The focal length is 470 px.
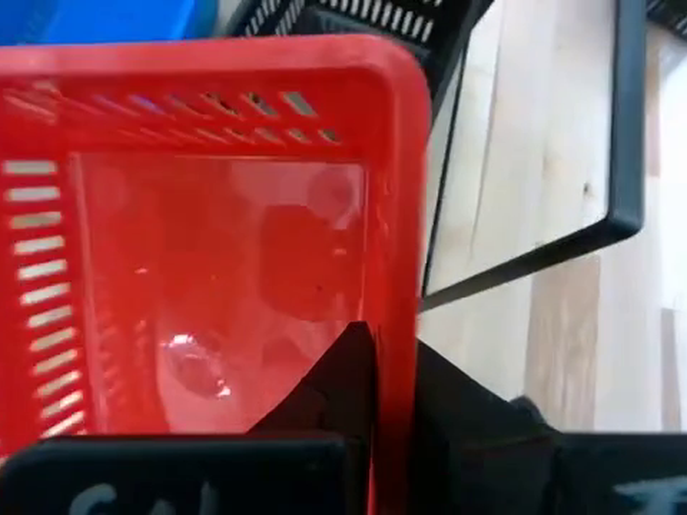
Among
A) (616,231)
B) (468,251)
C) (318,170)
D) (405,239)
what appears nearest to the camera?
(405,239)

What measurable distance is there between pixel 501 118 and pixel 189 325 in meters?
0.280

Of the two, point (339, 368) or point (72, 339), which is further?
point (72, 339)

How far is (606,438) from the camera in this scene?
0.036 m

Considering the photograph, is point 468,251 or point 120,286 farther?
point 468,251

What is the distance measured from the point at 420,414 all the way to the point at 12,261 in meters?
0.149

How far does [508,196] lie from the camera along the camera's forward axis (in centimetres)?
32.9

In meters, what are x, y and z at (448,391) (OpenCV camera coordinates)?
(0.016, 0.020, 0.071)

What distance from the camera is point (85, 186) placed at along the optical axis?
0.171 metres

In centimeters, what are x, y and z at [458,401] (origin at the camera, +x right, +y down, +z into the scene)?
(1.7, 2.1, 6.7)

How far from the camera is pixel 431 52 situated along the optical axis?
0.297 m

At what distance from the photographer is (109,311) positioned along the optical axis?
0.176 meters

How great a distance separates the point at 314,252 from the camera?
0.164 meters

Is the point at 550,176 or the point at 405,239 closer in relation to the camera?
the point at 405,239

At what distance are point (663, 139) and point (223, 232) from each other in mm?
356

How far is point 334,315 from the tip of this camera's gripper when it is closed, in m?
0.056

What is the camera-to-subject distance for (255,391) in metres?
0.171

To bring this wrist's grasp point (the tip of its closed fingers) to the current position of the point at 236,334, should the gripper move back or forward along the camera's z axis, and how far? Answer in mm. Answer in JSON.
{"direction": "forward", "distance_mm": 61}

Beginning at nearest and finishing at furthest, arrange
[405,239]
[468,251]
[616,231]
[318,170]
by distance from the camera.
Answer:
[405,239]
[616,231]
[318,170]
[468,251]

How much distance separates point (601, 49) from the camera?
382mm

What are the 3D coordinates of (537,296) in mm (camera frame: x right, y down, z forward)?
(127, 26, 307)

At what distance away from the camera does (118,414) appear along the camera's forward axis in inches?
7.10

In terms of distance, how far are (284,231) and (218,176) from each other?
0.031m

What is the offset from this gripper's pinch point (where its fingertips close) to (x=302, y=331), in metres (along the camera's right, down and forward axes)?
(-0.021, 0.006, 0.057)

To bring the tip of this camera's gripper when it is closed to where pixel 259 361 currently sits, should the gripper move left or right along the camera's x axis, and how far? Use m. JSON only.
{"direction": "left", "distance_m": 0.037}

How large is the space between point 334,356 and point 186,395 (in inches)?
4.52

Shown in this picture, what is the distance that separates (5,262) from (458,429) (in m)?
0.156
